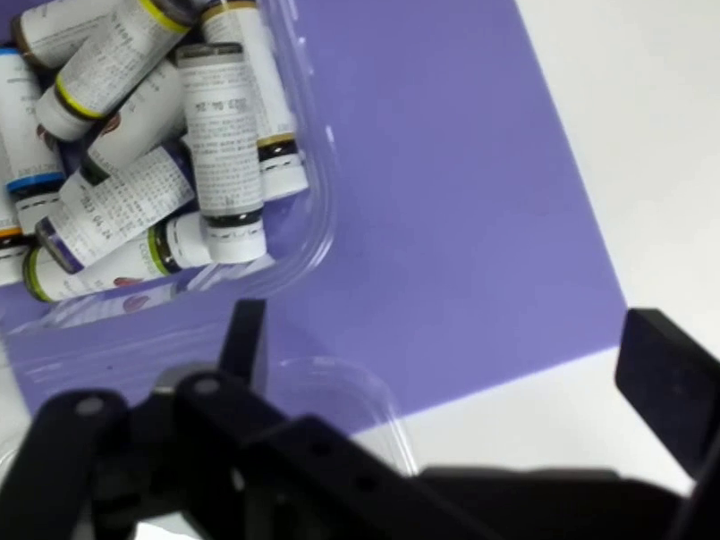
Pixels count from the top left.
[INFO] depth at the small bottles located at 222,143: 23 cm
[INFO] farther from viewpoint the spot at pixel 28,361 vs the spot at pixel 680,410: the spot at pixel 28,361
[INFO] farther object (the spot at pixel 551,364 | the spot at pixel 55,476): the spot at pixel 551,364
